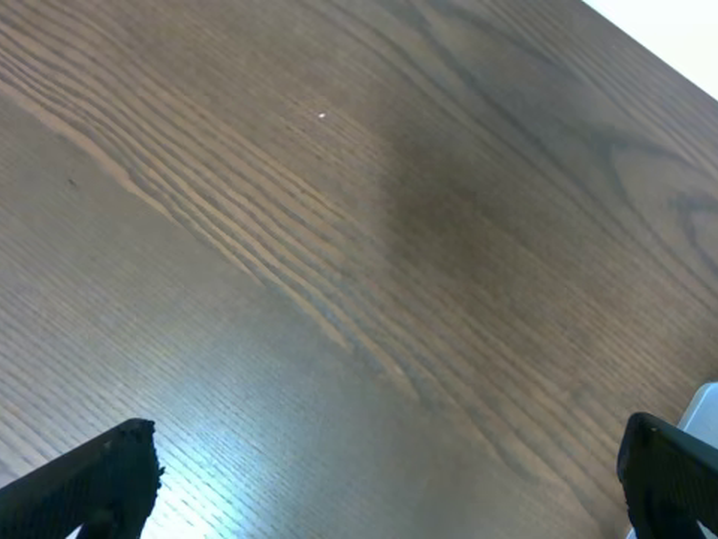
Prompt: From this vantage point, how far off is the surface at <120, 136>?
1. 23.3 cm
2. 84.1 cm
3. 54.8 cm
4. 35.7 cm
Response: 4. 35.7 cm

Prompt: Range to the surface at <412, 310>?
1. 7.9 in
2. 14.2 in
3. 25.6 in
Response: 2. 14.2 in

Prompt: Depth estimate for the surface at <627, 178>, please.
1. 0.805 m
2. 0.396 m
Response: 2. 0.396 m

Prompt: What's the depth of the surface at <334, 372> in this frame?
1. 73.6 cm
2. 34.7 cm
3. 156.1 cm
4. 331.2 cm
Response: 2. 34.7 cm

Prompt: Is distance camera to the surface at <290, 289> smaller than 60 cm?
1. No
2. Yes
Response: 2. Yes

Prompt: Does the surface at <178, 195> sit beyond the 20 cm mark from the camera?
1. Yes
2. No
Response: 1. Yes

